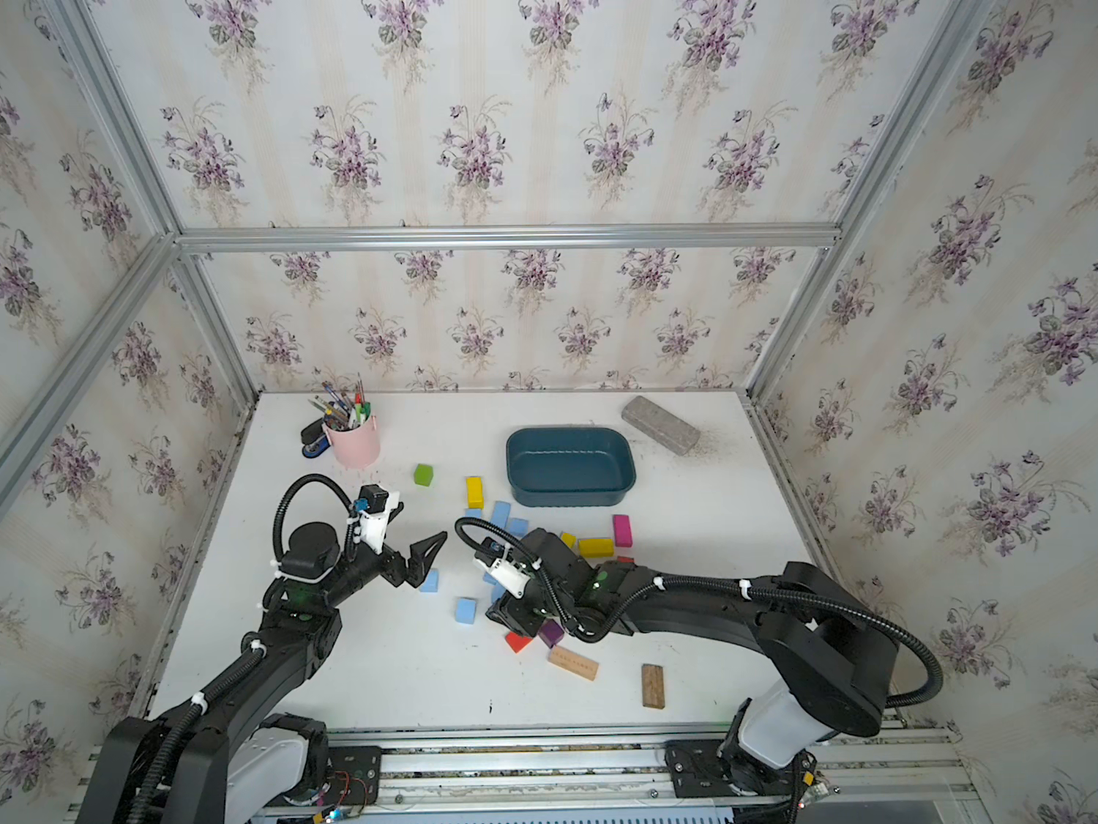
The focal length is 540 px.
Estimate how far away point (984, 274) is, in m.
0.735
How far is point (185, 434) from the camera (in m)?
1.010
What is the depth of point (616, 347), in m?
1.188
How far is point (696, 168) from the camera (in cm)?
91.2
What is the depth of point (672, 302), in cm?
111.1
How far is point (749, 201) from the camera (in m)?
0.949
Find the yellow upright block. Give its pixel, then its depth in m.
(473, 486), 1.050 m
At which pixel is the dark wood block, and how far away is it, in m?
(651, 674), 0.826 m
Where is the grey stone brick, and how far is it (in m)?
(660, 423), 1.137 m
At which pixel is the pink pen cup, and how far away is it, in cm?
(358, 447), 103.3 cm
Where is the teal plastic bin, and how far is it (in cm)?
(547, 466), 110.0 cm
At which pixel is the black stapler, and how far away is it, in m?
(315, 439), 1.091 m
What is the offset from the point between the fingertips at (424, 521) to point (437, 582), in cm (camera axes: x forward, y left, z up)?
10.6, -1.0, -12.1
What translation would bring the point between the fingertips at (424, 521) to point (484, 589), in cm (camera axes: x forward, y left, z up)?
10.4, -9.1, -13.1
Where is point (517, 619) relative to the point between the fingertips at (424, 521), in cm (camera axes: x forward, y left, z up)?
-5.5, -13.9, -13.1
